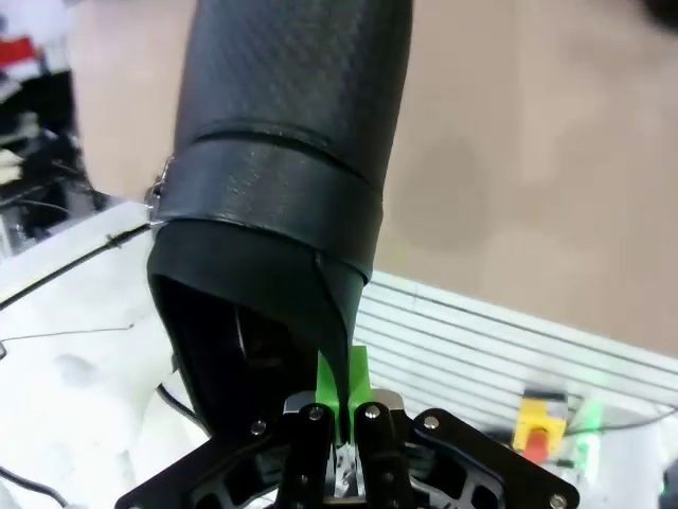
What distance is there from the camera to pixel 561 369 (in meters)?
0.471

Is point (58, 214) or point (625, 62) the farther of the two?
point (58, 214)

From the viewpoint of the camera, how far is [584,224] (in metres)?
0.266

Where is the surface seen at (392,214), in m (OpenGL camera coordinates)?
(0.050, 0.044, -0.351)

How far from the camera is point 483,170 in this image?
0.292 meters

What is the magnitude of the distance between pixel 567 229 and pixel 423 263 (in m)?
0.138

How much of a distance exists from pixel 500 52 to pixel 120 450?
0.758 metres

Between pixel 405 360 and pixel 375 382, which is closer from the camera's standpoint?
pixel 405 360

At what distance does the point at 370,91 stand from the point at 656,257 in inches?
11.59

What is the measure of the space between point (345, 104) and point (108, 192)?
0.645 meters

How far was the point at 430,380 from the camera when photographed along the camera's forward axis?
60.1 centimetres

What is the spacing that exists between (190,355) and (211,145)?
0.073 m

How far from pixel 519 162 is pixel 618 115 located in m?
0.092

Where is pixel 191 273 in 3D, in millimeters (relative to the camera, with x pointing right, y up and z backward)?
(-36, -2, -89)

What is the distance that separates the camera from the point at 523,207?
28.7cm

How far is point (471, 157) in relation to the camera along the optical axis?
29.2 cm

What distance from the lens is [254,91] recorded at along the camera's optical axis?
0.091m

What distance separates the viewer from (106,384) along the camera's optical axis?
52.2 cm

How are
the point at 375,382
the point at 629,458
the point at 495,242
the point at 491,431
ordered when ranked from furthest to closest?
1. the point at 375,382
2. the point at 491,431
3. the point at 629,458
4. the point at 495,242

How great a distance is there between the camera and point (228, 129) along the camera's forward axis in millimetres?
92

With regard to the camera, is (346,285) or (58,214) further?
(58,214)

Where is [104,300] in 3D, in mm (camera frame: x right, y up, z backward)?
(-576, -93, -826)

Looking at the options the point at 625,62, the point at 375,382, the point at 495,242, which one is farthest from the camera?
the point at 375,382
